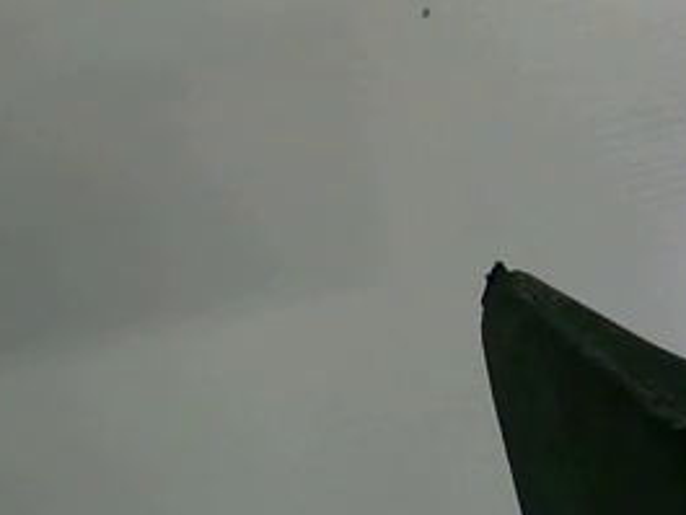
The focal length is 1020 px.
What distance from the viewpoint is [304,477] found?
0.381 meters

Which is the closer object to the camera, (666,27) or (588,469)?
(588,469)

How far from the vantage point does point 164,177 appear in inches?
13.60

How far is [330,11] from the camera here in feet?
1.068

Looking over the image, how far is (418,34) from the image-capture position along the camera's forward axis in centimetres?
32.7

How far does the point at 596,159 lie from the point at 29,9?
7.65 inches

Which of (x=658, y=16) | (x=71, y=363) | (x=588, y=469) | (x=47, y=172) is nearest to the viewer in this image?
(x=588, y=469)

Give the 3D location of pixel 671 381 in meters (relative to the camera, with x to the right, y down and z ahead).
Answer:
(0.031, 0.012, 0.103)

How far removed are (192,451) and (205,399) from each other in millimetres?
22

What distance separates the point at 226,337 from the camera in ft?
1.195

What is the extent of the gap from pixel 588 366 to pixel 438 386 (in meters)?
0.259

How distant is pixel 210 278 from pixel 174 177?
0.126ft

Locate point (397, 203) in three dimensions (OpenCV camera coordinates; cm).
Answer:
(1.8, -1.9, 34.6)

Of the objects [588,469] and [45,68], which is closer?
[588,469]

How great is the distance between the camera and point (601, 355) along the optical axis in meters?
0.110

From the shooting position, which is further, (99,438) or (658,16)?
(99,438)

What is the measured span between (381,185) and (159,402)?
0.116m

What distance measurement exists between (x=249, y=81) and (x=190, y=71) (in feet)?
0.067

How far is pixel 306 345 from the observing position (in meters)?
0.364

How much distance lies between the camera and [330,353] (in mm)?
365

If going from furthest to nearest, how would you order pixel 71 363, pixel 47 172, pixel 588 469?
1. pixel 71 363
2. pixel 47 172
3. pixel 588 469

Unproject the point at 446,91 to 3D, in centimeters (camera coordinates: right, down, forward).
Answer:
(3.3, -5.4, 33.3)

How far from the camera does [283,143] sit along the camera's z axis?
340mm
